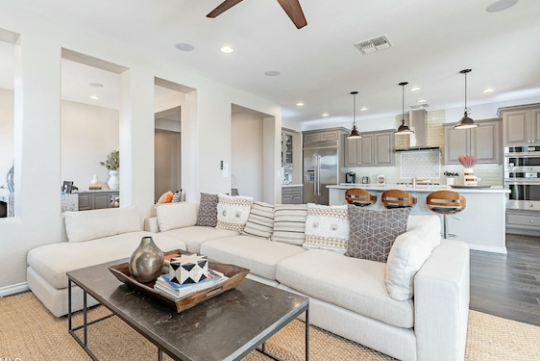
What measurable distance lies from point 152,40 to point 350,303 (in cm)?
342

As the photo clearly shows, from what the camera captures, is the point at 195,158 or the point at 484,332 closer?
the point at 484,332

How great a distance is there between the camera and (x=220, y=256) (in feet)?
8.66

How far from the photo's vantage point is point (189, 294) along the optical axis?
1.36 metres

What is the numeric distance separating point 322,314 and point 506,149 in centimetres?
569

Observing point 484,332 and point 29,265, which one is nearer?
point 484,332

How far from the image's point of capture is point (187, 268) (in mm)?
1416

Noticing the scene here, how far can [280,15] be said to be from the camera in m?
2.67

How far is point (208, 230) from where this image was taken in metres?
3.35

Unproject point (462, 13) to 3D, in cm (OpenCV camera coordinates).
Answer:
(186, -161, 268)

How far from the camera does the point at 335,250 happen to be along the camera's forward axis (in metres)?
2.48

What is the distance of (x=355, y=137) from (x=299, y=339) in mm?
4573

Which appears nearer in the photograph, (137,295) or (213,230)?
(137,295)

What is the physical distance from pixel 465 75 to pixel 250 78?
340cm

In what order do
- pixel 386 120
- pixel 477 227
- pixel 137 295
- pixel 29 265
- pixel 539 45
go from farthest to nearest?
pixel 386 120, pixel 477 227, pixel 539 45, pixel 29 265, pixel 137 295

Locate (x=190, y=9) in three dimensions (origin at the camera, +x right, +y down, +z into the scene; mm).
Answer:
(-770, -1652, 2564)

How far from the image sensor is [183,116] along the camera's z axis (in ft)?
14.7

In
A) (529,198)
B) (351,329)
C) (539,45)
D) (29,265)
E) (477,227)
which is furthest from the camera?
(529,198)

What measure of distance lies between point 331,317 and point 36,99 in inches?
132

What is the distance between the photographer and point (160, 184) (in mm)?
7892

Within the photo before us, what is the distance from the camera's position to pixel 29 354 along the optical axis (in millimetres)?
1673

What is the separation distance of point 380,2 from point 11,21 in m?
3.49

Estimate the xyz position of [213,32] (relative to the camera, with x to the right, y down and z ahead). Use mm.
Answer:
(-636, -1659, 2989)
